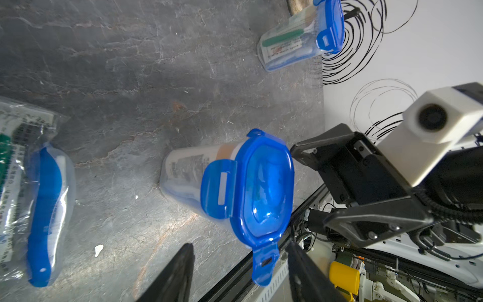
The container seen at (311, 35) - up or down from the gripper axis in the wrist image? Up.
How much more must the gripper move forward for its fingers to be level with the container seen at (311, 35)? 27.8cm.
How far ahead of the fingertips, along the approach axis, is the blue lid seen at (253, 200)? 3.0cm.
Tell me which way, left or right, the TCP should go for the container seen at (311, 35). Right.
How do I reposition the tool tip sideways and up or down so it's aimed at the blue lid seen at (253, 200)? 1.0cm right, 0.6cm up.
